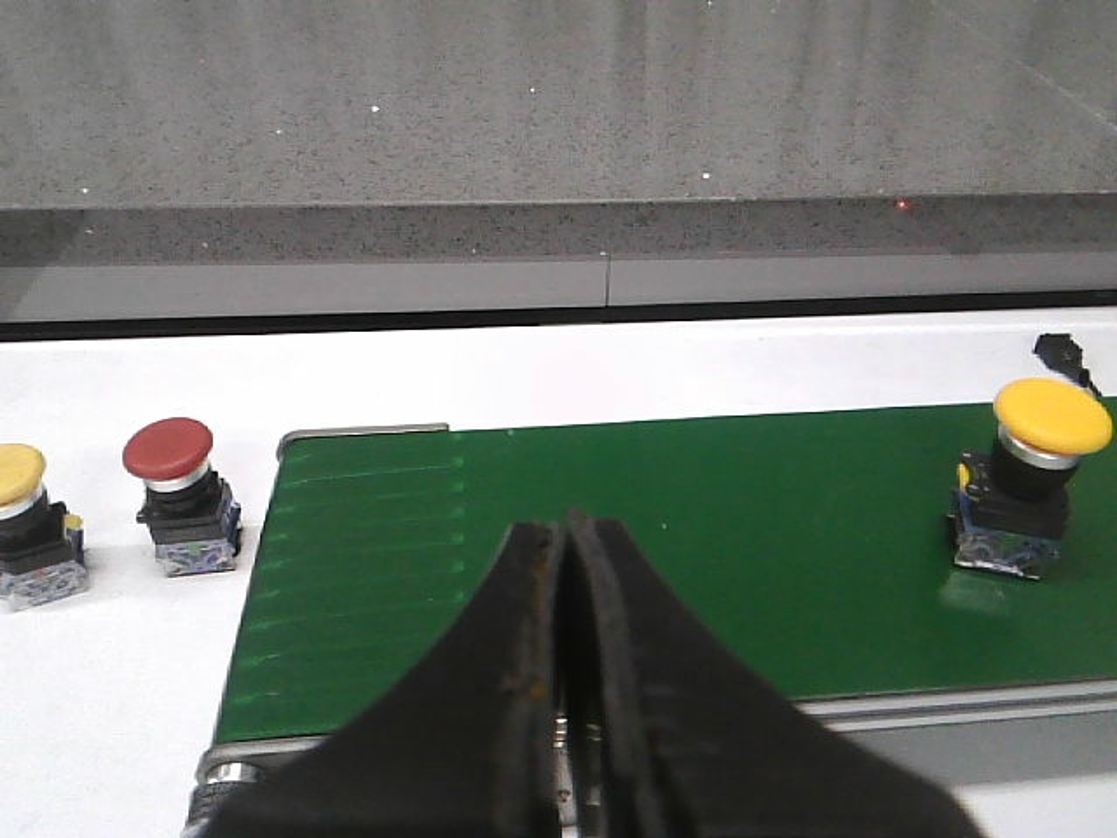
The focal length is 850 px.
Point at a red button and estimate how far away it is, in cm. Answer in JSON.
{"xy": [164, 449], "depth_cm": 38.9}
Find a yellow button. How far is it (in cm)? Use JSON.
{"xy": [1049, 414], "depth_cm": 32.6}
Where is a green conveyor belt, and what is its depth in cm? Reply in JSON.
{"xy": [796, 528], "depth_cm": 35.9}
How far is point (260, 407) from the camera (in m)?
0.525
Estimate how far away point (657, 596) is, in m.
0.094
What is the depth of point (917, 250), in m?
0.572
